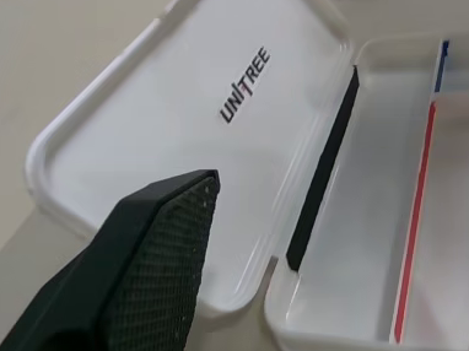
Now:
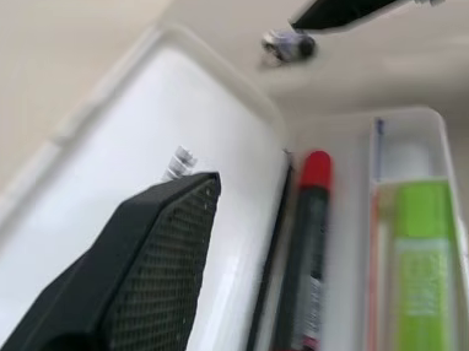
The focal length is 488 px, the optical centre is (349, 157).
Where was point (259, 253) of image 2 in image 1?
[322, 147]
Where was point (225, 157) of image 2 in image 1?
[297, 64]
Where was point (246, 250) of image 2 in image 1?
[310, 143]
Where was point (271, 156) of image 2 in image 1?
[340, 68]
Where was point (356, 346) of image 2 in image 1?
[402, 231]
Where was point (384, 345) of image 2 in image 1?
[427, 231]
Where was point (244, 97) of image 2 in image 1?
[320, 12]
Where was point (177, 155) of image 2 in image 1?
[255, 52]
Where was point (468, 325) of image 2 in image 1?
out of view
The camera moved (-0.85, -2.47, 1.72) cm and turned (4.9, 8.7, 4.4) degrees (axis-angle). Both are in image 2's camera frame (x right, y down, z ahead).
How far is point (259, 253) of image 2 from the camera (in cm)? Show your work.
In image 1: (322, 147)
Lens distortion: small
With the camera's turn undone = (322, 147) rotated by (-4.9, -8.7, -4.4) degrees = (247, 194)
Disparity in y = 194 − 253 = -59 px
Pixels from centre = 194 − 157 = 37 px
Depth = (focal length × move down − pixels from centre × move ahead) ÷ disparity = (488 × (-2.47) − 37 × 1.72) ÷ (-59) = (-1205.36 − 63.64) ÷ (-59) = -1269 ÷ (-59) = 21.5 cm
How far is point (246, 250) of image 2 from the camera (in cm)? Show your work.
In image 1: (310, 143)
Lens distortion: small
With the camera's turn undone = (310, 143) rotated by (-4.9, -8.7, -4.4) degrees = (234, 191)
Disparity in y = 191 − 250 = -59 px
Pixels from centre = 191 − 157 = 34 px
Depth = (focal length × move down − pixels from centre × move ahead) ÷ disparity = (488 × (-2.47) − 34 × 1.72) ÷ (-59) = (-1205.36 − 58.48) ÷ (-59) = -1263.84 ÷ (-59) = 21.4 cm
